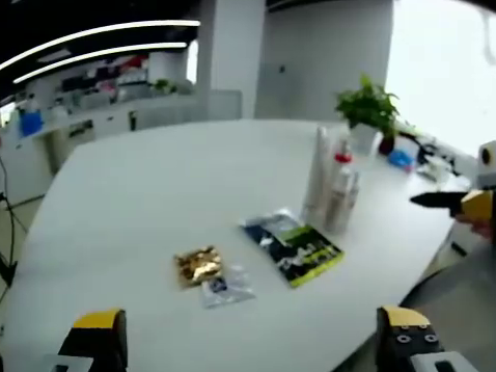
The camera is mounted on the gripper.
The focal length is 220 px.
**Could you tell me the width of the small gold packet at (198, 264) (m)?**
Something like 0.064 metres.

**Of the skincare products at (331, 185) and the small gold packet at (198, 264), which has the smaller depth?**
The small gold packet, I think.

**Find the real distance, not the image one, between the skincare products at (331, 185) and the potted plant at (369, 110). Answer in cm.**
My estimate is 77.1 centimetres.

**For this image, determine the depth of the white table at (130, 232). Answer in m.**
Roughly 0.352 metres.

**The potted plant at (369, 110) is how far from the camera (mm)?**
The potted plant at (369, 110) sits about 817 millimetres away.

